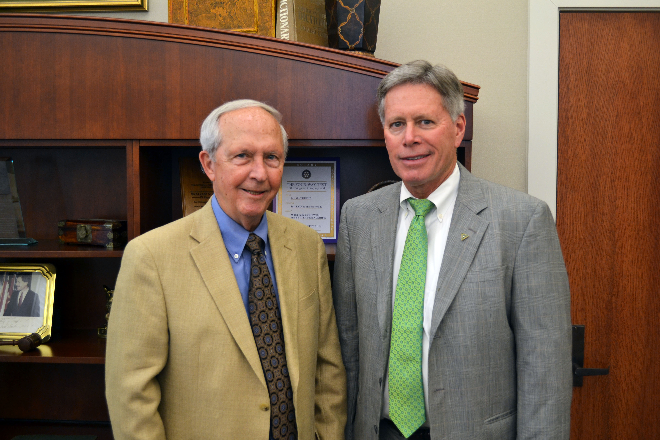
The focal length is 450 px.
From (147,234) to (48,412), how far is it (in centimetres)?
141

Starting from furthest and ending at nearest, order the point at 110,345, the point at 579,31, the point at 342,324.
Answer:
the point at 579,31 > the point at 342,324 > the point at 110,345

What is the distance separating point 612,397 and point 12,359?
239cm

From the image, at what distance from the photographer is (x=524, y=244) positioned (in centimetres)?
121

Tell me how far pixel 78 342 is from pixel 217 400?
100 centimetres

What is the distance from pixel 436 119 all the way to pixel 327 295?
0.63 meters

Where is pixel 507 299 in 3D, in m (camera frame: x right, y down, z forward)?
(0.49, 0.22, 1.23)

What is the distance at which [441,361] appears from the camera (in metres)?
1.21

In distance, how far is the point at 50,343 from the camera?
1813mm

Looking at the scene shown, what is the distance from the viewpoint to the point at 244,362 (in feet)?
3.90

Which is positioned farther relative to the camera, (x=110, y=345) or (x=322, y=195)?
(x=322, y=195)

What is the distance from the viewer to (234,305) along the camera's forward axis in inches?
47.3

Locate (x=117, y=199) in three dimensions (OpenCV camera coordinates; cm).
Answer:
(-95, -9, 201)

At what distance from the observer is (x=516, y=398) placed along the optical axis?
49.9 inches

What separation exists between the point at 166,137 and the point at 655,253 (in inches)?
78.9

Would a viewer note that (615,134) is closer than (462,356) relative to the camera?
No

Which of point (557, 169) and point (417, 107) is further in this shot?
point (557, 169)

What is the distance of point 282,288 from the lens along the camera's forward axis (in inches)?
51.1

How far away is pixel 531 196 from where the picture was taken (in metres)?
1.25

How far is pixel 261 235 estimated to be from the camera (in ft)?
4.39

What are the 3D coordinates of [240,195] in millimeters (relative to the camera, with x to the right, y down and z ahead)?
(-250, -69, 1248)

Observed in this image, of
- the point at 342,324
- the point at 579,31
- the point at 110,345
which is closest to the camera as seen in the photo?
the point at 110,345

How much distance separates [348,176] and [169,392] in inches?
45.1
